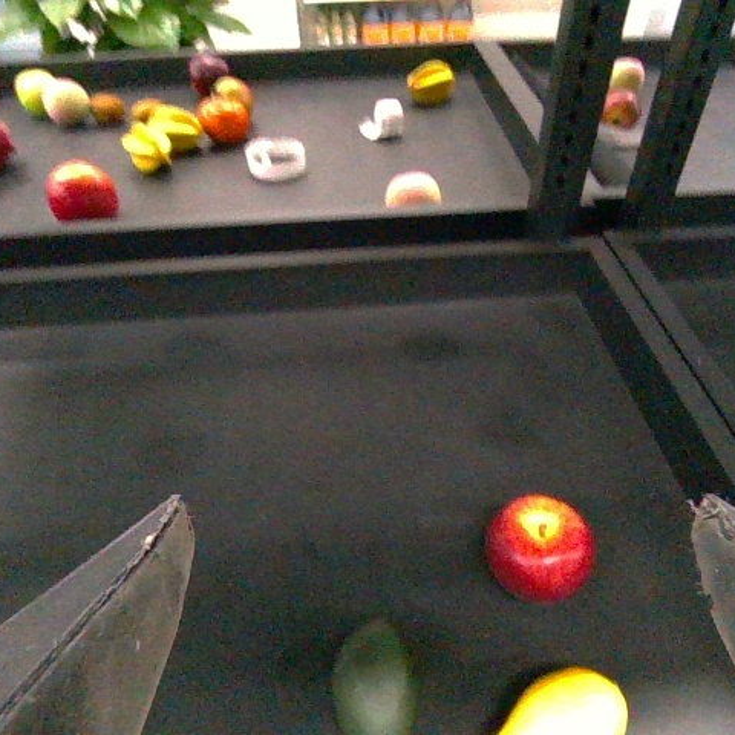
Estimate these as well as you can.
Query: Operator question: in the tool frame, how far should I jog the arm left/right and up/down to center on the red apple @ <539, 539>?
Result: Right 0.107 m, down 0.260 m.
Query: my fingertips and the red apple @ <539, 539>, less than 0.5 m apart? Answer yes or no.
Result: Yes.
